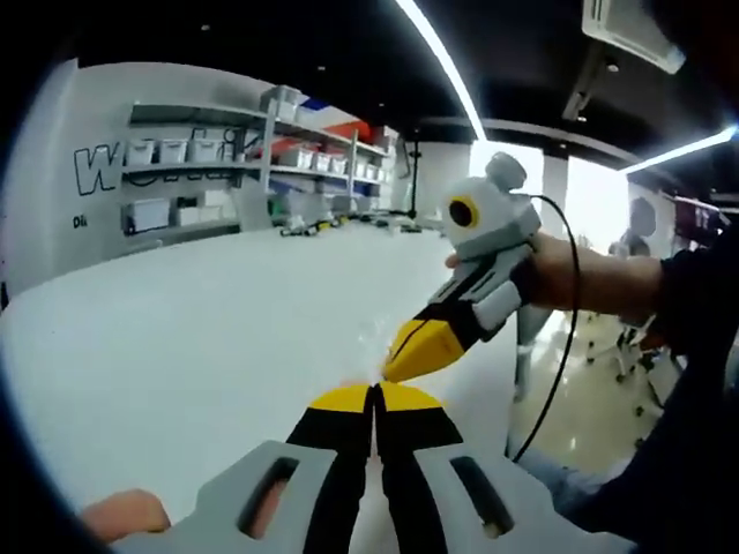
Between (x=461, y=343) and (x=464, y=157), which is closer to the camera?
(x=461, y=343)

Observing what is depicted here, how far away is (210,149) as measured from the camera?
1628 millimetres

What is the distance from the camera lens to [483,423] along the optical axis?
7.55 inches

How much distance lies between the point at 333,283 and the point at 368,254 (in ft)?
1.084

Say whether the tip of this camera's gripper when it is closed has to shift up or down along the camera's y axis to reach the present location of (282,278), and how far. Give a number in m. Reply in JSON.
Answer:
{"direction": "up", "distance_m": 0.050}

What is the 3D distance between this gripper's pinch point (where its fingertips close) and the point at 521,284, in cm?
12.4

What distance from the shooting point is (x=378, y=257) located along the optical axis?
0.801 m

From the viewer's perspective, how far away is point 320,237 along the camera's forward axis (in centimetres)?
111.7

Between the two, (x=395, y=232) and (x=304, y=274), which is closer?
(x=304, y=274)

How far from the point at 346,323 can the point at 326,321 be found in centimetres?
3.3

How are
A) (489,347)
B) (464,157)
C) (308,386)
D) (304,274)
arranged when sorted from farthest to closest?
(464,157) → (304,274) → (489,347) → (308,386)

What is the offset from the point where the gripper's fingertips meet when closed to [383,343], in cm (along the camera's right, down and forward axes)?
(1.5, 3.9, 20.4)

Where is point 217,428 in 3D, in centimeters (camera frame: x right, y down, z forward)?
(-14.0, 13.4, 15.4)

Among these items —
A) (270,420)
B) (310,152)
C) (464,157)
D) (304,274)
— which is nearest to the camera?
(270,420)

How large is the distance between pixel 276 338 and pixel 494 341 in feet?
1.066

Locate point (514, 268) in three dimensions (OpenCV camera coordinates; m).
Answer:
(0.101, -0.007, 0.158)

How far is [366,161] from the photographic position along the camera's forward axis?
389.1cm

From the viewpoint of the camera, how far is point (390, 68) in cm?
249.7

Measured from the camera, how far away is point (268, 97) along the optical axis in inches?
78.12

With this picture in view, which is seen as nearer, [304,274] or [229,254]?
[304,274]

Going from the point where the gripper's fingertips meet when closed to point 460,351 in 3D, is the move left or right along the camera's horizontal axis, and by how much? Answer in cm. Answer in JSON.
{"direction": "right", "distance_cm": 6.2}

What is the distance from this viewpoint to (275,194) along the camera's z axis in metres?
2.592

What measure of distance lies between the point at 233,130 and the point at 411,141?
380.1 centimetres

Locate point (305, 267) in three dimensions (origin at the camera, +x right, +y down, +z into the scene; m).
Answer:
(-0.188, -0.031, 0.645)

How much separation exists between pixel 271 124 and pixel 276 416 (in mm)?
2629

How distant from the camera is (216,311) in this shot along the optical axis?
0.358 meters

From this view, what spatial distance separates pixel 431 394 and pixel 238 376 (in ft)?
0.696
